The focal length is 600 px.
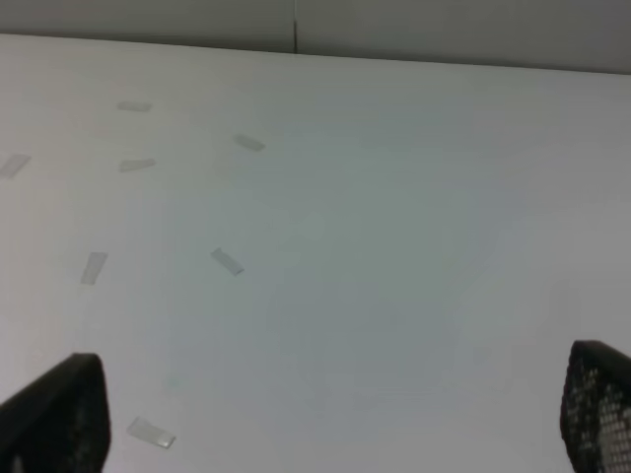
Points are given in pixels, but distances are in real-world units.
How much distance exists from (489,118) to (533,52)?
0.379 ft

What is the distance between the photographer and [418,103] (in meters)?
0.62

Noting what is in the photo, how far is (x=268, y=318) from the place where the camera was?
0.44 meters

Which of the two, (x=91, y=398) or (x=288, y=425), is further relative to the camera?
(x=288, y=425)

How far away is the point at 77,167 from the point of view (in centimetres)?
55.0

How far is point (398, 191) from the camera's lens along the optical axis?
53.5cm

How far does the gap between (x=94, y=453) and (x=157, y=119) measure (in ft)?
1.73

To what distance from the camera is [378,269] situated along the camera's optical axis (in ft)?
1.56

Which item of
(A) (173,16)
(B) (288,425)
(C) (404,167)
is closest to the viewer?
(B) (288,425)

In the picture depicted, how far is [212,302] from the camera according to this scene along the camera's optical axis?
0.45 metres

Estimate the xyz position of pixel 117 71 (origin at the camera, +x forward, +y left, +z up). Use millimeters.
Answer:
(650, 215, 178)

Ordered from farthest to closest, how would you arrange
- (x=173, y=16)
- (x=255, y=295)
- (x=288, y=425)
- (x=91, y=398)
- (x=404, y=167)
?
(x=173, y=16) → (x=404, y=167) → (x=255, y=295) → (x=288, y=425) → (x=91, y=398)

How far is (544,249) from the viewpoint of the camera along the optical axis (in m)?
0.49

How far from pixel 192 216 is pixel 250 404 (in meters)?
0.18

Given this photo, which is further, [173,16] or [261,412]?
[173,16]

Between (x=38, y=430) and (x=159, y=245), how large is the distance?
408 mm

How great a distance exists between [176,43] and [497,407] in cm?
53.8

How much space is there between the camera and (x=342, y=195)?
0.53m

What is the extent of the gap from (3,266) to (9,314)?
0.05 metres

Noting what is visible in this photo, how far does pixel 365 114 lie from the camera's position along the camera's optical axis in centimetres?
60.8

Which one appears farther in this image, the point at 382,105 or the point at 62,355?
the point at 382,105

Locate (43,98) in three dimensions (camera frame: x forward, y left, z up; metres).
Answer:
(0.616, 0.278, 0.141)

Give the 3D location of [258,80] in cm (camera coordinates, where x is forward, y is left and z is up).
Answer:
(64.5, 6.3, 16.8)
